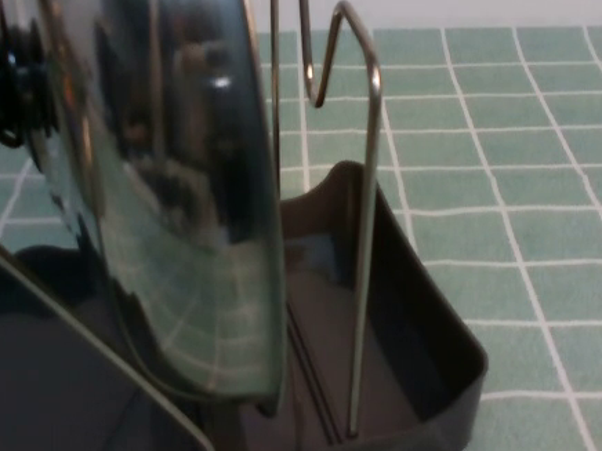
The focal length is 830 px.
Q: Can you see whether pixel (x=345, y=320) or pixel (x=474, y=83) is farther from the camera?
A: Pixel (x=474, y=83) is deeper.
Q: In this picture, how far from the camera is pixel (x=283, y=116)?
A: It's 51.0 cm away.
Q: Pixel (x=58, y=229) nearer to the lens than pixel (x=566, y=46)? (yes/no)
A: Yes.
Q: Would you say pixel (x=300, y=142) sits under 90 cm away from the camera? (yes/no)
A: Yes.
